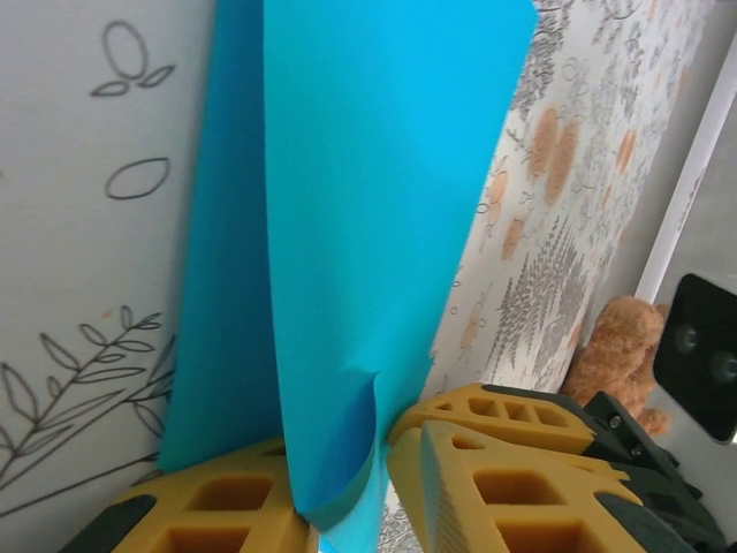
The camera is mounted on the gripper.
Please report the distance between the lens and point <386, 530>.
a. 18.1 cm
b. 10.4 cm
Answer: a. 18.1 cm
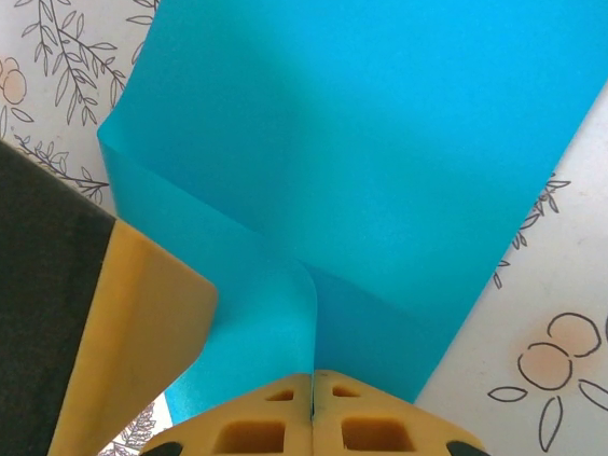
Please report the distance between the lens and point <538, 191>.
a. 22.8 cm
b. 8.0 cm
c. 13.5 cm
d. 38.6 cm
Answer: b. 8.0 cm
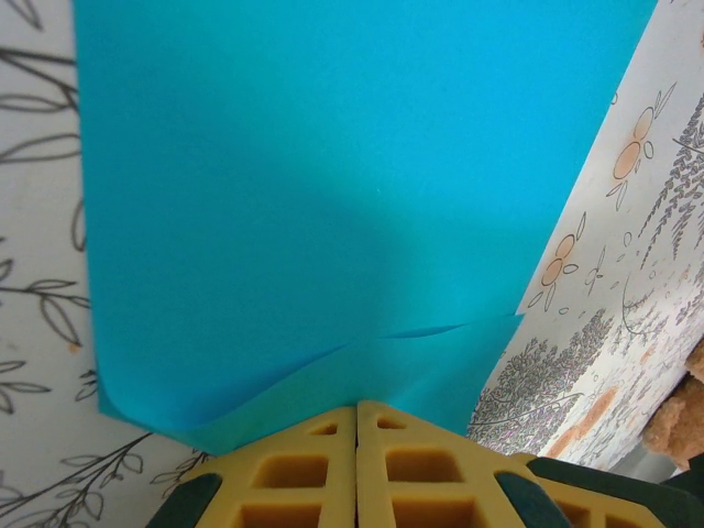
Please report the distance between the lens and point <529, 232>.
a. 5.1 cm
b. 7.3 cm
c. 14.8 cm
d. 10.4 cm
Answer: d. 10.4 cm
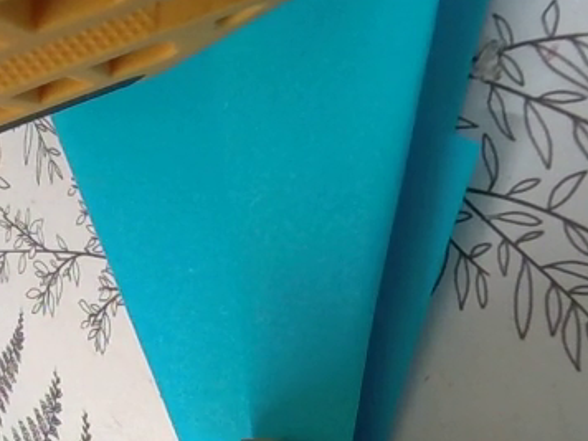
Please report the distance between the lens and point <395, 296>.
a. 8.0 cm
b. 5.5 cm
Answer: a. 8.0 cm
